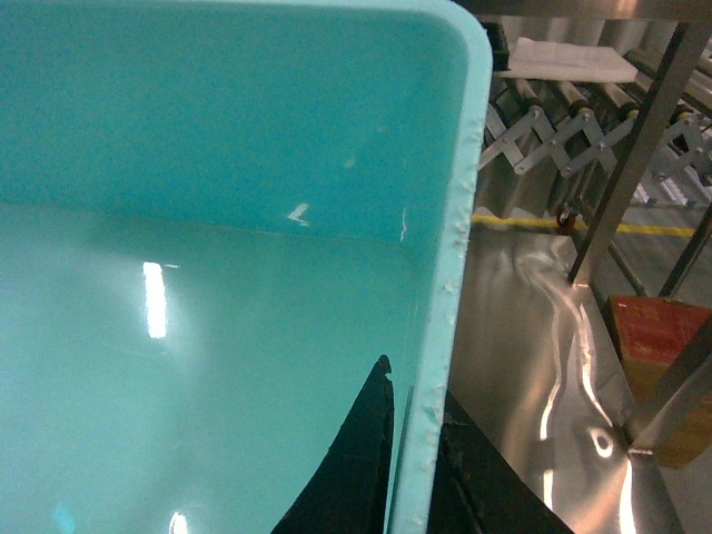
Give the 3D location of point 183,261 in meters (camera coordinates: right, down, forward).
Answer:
(-0.068, -0.005, 0.169)

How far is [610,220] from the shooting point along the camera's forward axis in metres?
0.906

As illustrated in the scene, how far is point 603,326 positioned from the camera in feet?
3.042

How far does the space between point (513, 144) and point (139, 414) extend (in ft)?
3.596

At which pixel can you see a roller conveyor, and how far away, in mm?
(579,111), 1027 mm

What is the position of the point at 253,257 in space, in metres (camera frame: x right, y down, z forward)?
(-0.042, -0.007, 0.171)

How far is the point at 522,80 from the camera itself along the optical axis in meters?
1.148

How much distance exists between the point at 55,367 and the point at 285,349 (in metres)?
0.090

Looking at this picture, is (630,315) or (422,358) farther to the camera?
(630,315)

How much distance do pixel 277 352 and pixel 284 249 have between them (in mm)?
40

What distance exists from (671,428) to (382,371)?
77.2cm

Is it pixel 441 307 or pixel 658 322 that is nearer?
pixel 441 307

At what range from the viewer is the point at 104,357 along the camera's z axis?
6.40 inches

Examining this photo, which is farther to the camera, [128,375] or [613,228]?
[613,228]

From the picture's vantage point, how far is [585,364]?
0.857 metres

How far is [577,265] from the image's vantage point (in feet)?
3.294

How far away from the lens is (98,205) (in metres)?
0.172

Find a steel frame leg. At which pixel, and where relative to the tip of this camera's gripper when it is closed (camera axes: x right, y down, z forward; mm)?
(634, 146), offset (481, -256, 698)

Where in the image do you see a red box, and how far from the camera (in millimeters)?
[656, 335], 1002 millimeters

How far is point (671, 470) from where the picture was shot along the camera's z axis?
0.711 meters
